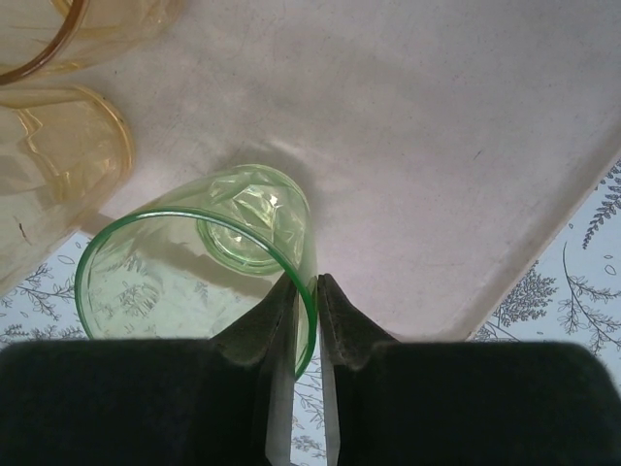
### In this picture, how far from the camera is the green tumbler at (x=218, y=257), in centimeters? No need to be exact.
about 21 centimeters

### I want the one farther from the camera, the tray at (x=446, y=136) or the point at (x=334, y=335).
the tray at (x=446, y=136)

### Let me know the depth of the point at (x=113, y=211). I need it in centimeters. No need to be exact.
about 21 centimeters

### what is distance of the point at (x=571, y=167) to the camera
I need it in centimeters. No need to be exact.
about 19 centimeters

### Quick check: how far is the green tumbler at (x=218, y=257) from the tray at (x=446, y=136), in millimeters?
about 134 millimeters

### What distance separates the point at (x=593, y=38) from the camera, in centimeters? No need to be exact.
about 16 centimeters

